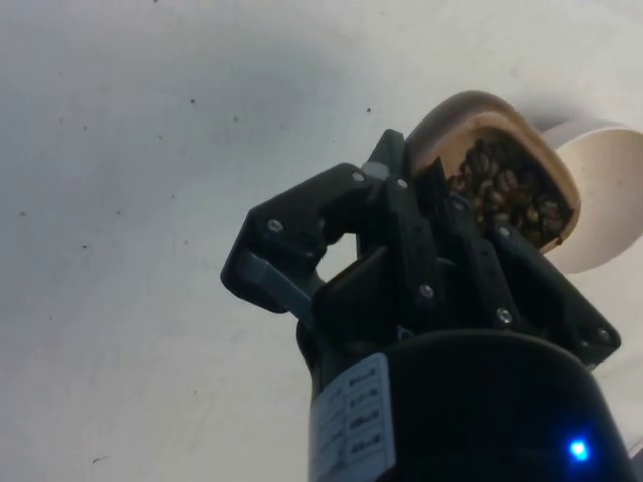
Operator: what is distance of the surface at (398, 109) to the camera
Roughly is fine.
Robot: 0.41 m
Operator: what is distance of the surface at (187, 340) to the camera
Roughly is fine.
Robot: 0.49 m
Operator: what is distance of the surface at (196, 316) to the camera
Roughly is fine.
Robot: 0.48 m
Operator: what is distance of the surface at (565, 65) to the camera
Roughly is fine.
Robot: 0.42 m
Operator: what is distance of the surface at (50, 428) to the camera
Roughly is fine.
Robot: 0.51 m
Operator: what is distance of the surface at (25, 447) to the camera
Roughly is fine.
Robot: 0.52 m
